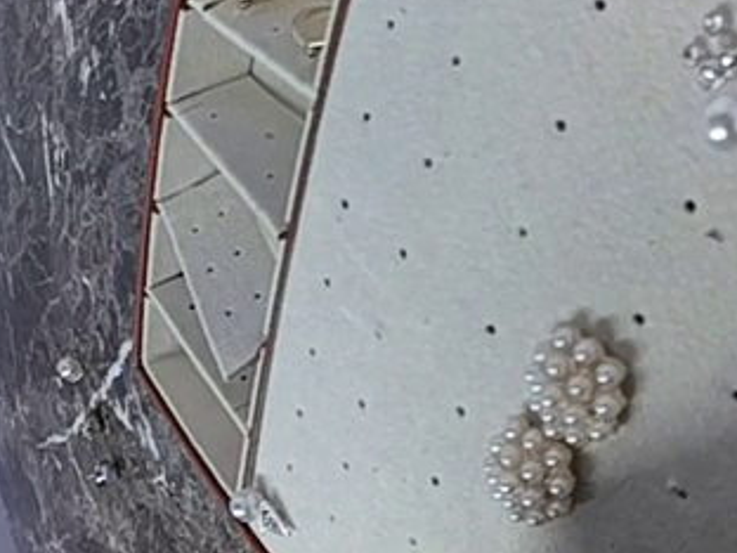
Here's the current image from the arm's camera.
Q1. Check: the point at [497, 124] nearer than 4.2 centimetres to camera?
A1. no

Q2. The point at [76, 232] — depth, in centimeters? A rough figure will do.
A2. 32 centimetres

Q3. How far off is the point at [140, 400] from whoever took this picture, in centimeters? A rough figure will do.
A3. 29 centimetres

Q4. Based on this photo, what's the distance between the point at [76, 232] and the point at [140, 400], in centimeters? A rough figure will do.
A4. 8 centimetres

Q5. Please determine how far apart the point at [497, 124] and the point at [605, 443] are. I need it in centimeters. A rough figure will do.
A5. 4 centimetres

